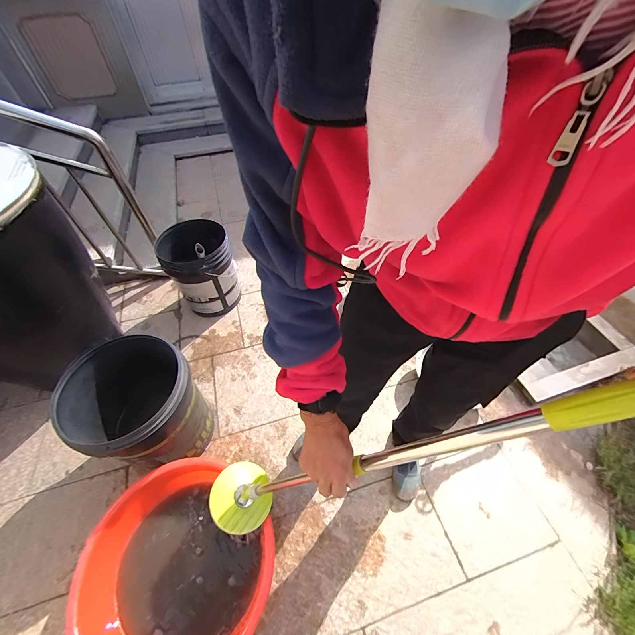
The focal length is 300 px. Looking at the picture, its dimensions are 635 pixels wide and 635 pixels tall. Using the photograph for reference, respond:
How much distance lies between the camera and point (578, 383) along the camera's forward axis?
1211mm

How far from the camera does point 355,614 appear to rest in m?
0.778

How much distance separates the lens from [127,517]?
0.795m

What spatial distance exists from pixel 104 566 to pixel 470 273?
3.355 feet

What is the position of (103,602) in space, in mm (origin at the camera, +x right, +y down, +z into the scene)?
(-491, 656, 690)

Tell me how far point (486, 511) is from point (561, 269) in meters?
1.033

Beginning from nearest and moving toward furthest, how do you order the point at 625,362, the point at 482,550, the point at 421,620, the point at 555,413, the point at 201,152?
the point at 555,413 → the point at 421,620 → the point at 482,550 → the point at 625,362 → the point at 201,152

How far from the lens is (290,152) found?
0.204 metres

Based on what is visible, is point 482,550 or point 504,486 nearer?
point 482,550

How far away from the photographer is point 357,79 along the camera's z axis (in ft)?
0.439

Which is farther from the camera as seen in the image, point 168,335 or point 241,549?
point 168,335

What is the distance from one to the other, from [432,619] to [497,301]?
95.8 cm

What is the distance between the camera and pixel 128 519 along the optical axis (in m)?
0.796

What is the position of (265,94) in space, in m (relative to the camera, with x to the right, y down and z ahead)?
(-0.031, -0.135, 0.181)

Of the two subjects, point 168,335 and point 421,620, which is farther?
point 168,335

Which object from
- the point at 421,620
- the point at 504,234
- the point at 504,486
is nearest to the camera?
the point at 504,234

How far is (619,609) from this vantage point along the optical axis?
2.536 feet

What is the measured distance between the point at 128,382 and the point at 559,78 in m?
1.124

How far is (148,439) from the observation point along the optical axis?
737 mm

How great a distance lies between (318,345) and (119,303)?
4.678 feet

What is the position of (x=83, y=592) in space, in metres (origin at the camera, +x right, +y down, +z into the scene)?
(-0.522, 0.613, 0.669)

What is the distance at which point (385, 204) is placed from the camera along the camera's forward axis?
158 millimetres

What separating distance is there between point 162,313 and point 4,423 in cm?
65.7
